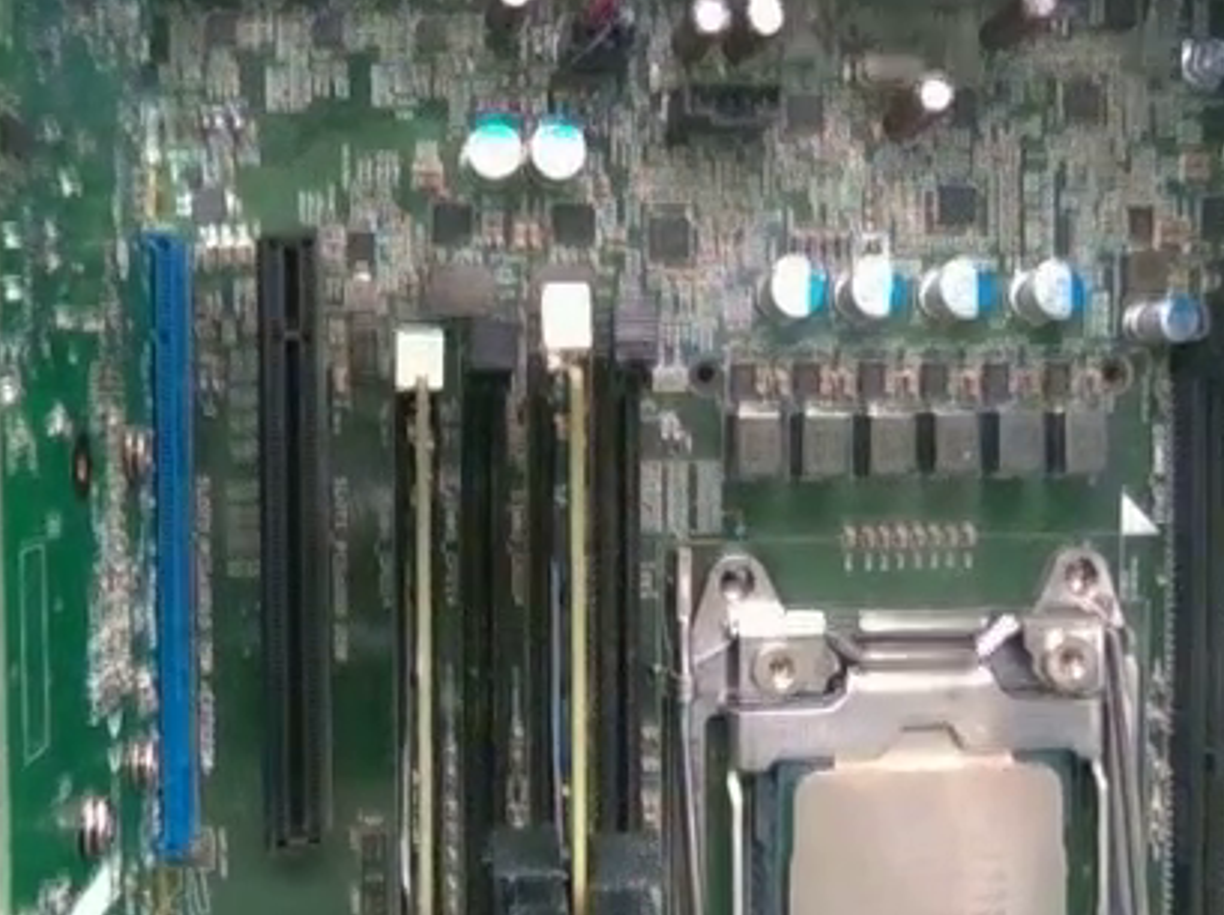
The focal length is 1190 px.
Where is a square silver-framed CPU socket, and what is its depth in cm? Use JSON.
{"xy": [902, 847], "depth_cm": 18.1}
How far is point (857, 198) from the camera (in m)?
0.185
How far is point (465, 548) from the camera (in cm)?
17.9
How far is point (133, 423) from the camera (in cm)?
15.4
